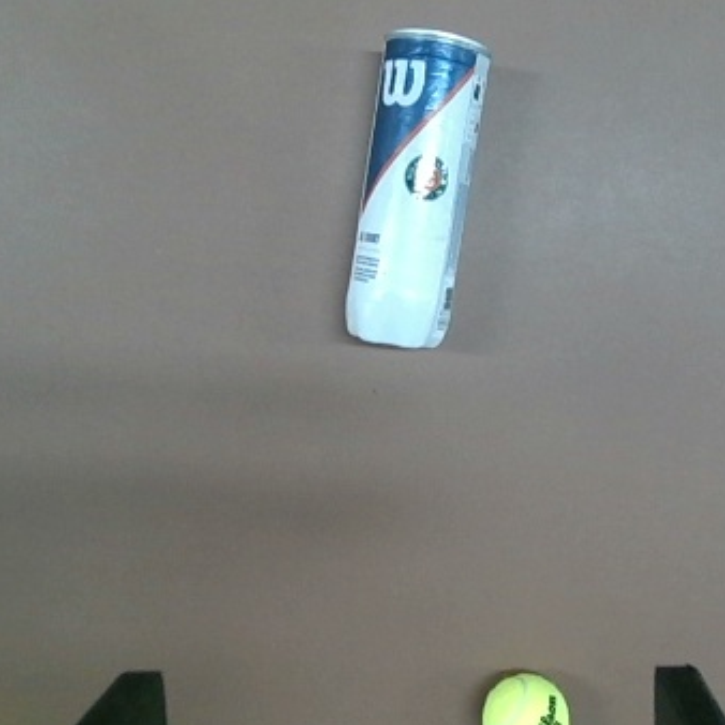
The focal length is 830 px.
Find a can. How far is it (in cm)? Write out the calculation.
Location: (434, 74)
Opposite edges: (393, 343), (440, 32)
Size in the image = sqrt((440 - 393)^2 + (343 - 32)^2) = 315 px
Physical size ≈ 20.8 cm
Distance = focal length * physical size / size in the image = 830 * 20.8 / 315 = 54.8 cm
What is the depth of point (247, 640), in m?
0.67
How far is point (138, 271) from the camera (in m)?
0.62
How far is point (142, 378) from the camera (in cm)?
63.5
